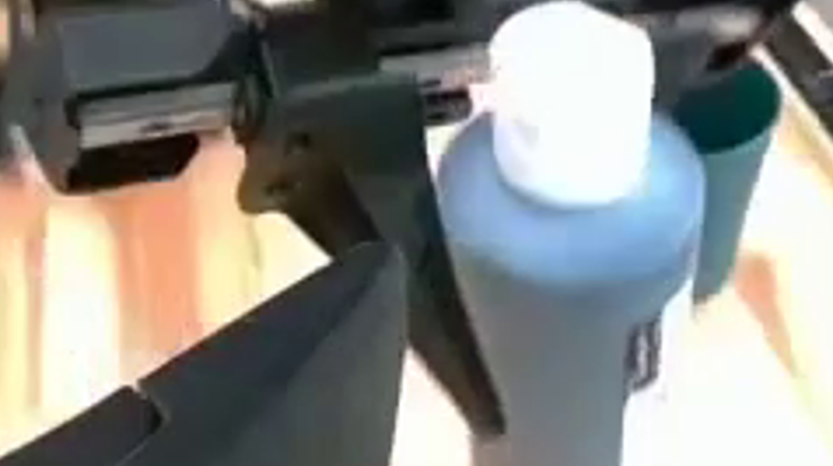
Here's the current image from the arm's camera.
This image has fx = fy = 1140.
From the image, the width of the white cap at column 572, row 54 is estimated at 1.1in.
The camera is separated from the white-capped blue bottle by 7.6in.
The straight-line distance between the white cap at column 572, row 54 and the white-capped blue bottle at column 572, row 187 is 0.9in.
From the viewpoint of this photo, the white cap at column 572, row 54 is 7.4in away.
